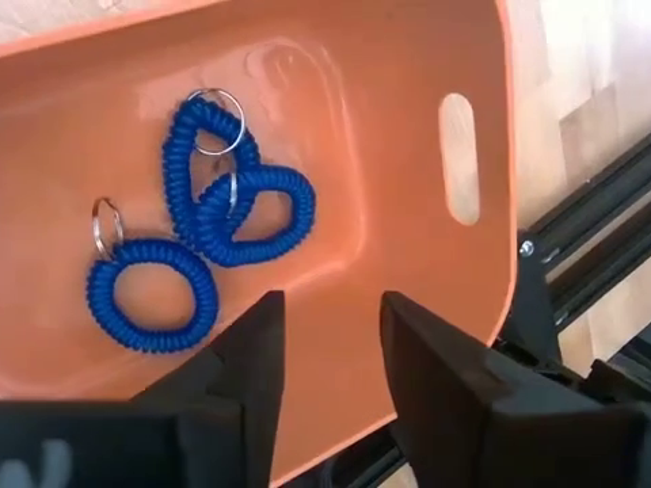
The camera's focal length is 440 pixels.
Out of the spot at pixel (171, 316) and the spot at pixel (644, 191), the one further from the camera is the spot at pixel (644, 191).
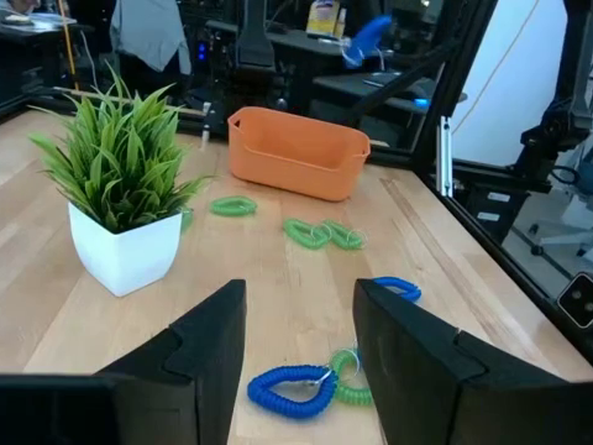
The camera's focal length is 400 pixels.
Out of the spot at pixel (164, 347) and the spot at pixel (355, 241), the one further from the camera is the spot at pixel (355, 241).
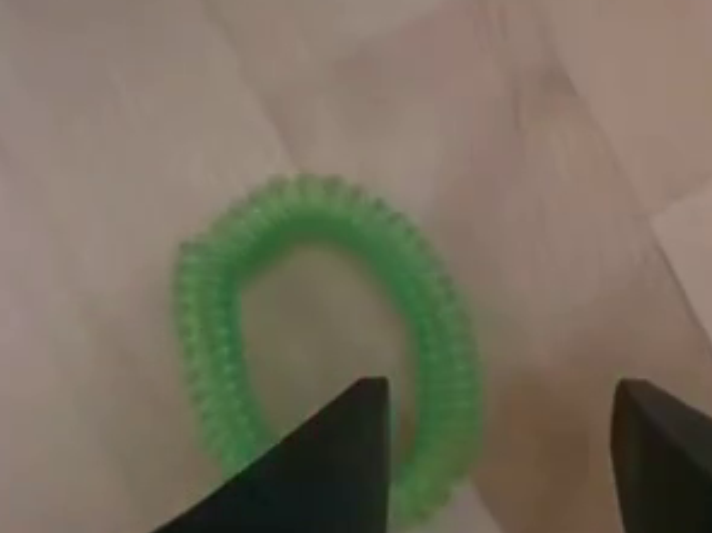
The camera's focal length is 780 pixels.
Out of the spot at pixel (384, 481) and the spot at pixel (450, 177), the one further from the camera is the spot at pixel (450, 177).
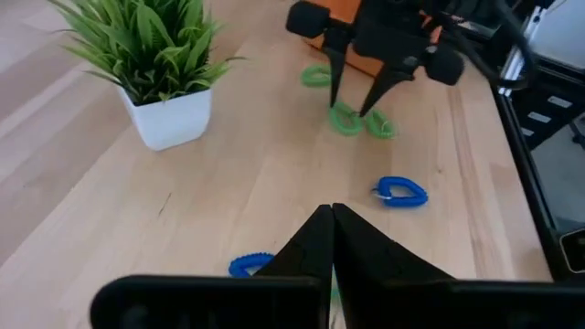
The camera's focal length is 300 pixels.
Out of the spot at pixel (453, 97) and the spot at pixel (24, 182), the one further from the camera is the spot at pixel (453, 97).
